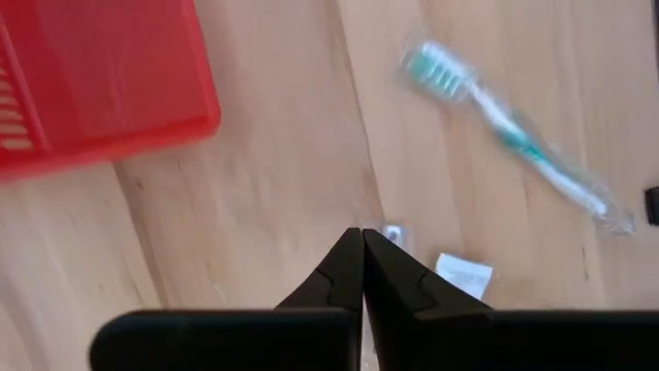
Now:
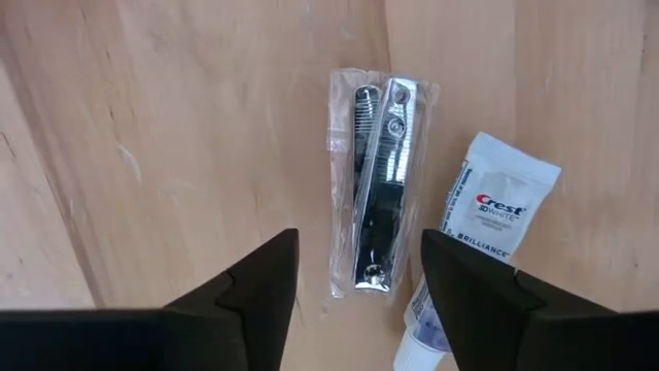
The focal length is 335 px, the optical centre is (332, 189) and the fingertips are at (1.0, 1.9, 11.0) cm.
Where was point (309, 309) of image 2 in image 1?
out of view
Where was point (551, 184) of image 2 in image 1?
[489, 276]
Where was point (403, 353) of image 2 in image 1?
out of view
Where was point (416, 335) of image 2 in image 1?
out of view
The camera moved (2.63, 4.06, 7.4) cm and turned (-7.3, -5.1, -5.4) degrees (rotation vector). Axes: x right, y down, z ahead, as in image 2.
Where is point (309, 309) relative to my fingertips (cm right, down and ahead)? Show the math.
Match in image 1: out of view, so can't triangulate
Depth ≈ 14.5 cm
Right of the camera = (x - centre x) * depth / focal length = (309 - 332) * 14.5 / 335 = -1.0 cm
Down from the camera = (y - centre y) * depth / focal length = (309 - 189) * 14.5 / 335 = 5.2 cm
Offset = (right, down, depth) - fingertips = (-1.0, 5.2, 14.5) - (1.0, 1.9, 11.0) = (-2.0, 3.3, 3.5) cm
Would closing now pinch that exact spot? no
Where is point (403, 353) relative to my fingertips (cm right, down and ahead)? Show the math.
Match in image 1: out of view, so can't triangulate
Depth ≈ 13.7 cm
Right of the camera = (x - centre x) * depth / focal length = (403 - 332) * 13.7 / 335 = 2.9 cm
Down from the camera = (y - centre y) * depth / focal length = (353 - 189) * 13.7 / 335 = 6.7 cm
Offset = (right, down, depth) - fingertips = (2.9, 6.7, 13.7) - (1.0, 1.9, 11.0) = (1.9, 4.8, 2.7) cm
Would closing now pinch that exact spot? no
